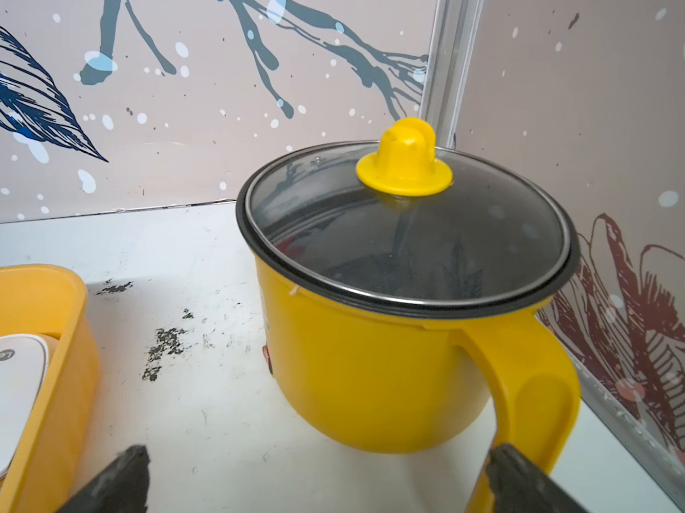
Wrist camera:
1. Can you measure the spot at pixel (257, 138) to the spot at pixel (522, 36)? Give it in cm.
Around 31 cm.
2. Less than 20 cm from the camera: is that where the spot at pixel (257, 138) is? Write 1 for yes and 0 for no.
0
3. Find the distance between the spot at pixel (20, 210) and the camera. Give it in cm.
Depth: 40 cm.
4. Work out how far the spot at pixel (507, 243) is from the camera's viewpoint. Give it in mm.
The spot at pixel (507, 243) sits about 156 mm away.
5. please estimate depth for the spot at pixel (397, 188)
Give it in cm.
17 cm.
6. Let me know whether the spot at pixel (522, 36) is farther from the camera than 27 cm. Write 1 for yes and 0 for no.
1
